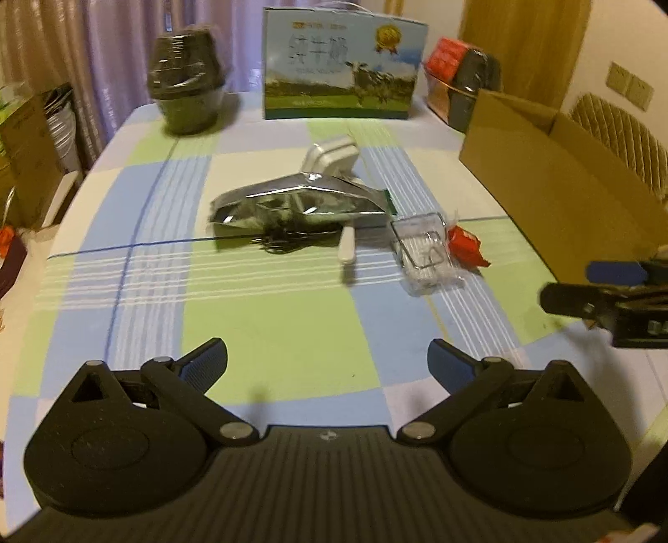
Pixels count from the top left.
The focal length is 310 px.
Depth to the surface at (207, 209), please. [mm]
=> Around 327 mm
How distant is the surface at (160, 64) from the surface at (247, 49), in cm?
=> Around 103 cm
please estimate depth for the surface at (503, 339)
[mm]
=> Around 249 mm
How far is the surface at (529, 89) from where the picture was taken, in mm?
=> Around 686 mm
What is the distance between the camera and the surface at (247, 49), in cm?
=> Around 110 cm
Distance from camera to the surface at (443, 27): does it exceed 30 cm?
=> Yes
